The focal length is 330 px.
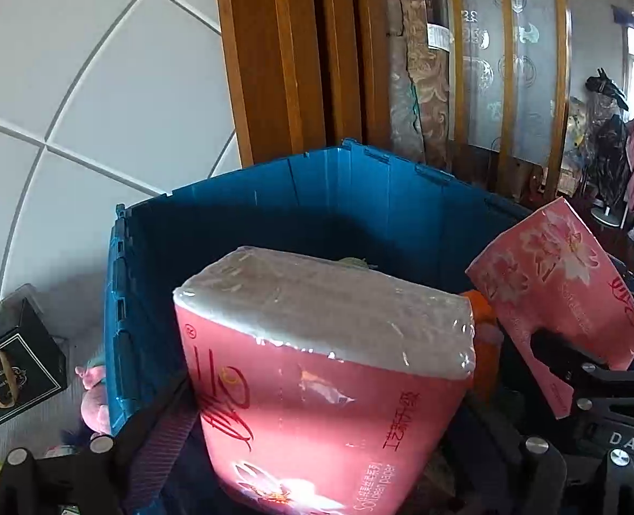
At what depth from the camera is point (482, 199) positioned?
0.342m

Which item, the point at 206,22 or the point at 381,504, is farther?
the point at 206,22

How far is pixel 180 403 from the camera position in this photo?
0.088m

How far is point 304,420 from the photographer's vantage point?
85 millimetres

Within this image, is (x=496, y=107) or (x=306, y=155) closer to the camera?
(x=306, y=155)

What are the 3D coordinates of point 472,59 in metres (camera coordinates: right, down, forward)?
(0.624, -0.822, 1.066)

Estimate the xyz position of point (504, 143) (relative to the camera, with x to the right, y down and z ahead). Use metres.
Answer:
(0.739, -0.470, 1.115)

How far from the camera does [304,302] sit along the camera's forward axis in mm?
91

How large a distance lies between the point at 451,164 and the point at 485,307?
1217mm

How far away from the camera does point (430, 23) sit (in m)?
0.873

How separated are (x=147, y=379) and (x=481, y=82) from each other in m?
1.443

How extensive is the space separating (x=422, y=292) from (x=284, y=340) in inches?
1.91

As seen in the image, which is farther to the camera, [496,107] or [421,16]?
[496,107]

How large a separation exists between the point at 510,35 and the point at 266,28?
2.962ft

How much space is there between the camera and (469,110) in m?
1.205

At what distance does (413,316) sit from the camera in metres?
0.089

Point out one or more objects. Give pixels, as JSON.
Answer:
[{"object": "blue crate", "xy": [144, 297]}]

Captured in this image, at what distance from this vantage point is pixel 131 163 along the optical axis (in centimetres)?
63.2
